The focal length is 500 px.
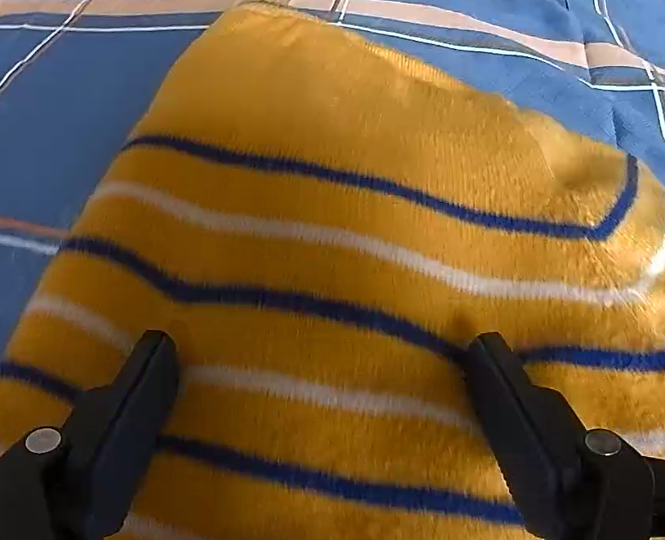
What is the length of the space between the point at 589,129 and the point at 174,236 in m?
0.233

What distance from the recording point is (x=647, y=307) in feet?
0.390

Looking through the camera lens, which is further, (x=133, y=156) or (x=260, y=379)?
(x=133, y=156)

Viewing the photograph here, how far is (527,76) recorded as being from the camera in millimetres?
273

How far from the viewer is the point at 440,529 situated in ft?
0.298

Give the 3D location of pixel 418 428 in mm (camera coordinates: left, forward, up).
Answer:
(-18, 103, -34)

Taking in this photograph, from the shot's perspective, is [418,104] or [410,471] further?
[418,104]

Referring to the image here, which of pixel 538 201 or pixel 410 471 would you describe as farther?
pixel 538 201

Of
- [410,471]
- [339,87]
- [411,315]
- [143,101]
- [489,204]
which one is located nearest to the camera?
[410,471]

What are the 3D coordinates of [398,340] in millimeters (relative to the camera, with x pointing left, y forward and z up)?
(-15, 114, -16)

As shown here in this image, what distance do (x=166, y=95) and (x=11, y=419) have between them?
120 mm

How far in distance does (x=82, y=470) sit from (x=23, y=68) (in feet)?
1.039

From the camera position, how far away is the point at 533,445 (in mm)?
78

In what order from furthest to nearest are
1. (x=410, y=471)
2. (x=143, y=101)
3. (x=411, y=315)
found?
(x=143, y=101) → (x=411, y=315) → (x=410, y=471)

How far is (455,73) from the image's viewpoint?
26.9 cm

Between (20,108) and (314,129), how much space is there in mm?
211

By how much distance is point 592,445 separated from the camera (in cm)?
7.3

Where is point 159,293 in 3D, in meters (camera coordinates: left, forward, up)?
(0.041, 0.116, -0.006)

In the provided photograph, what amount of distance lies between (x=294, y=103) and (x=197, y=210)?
2.35 inches

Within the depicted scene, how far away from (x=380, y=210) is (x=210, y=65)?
101 millimetres

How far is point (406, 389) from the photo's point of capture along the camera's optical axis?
0.108 meters

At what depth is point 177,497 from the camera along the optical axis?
0.091 m

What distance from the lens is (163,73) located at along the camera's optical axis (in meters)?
0.265
